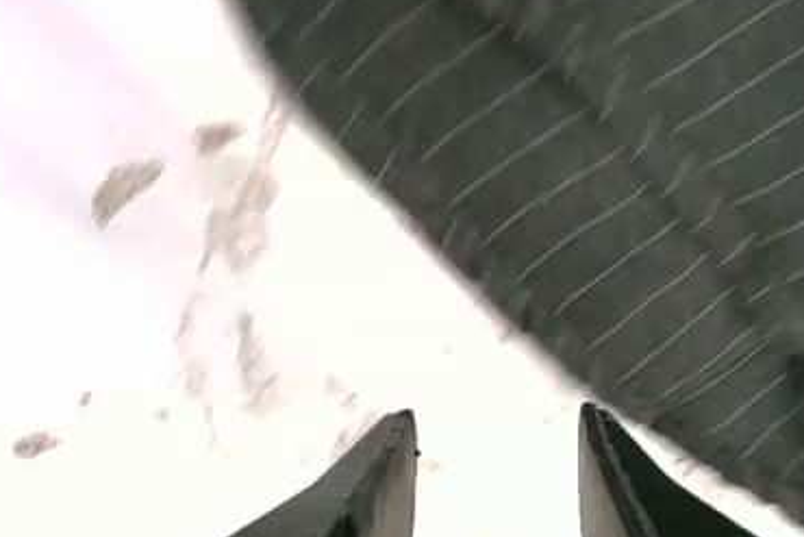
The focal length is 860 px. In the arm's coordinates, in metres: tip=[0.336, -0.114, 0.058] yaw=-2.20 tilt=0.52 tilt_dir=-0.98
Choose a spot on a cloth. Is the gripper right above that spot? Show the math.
Cloth: pixel (779, 101)
Going straight down, the gripper lands at: (453, 321)
Offset right in the picture ≈ 0.070 m
Offset up in the picture ≈ 0.048 m
Picture right, in the arm's axes = (cos(yaw), sin(yaw)) = (cos(-2.20), sin(-2.20)) = (-0.589, -0.808)
Picture up, in the arm's axes = (-sin(yaw), cos(yaw)) = (0.808, -0.589)
Move = offset right × picture right + offset up × picture up = 0.070 × (-0.589, -0.808) + 0.048 × (0.808, -0.589) = (-0.002, -0.085) m
New position = tip + move = (0.336, -0.114) + (-0.002, -0.085) = (0.334, -0.199) m
Distance to move = √((-0.002)² + (-0.085)²) = 0.085 m
Lined up (within 0.02 m)? 0.085 ≥ 0.02, so no
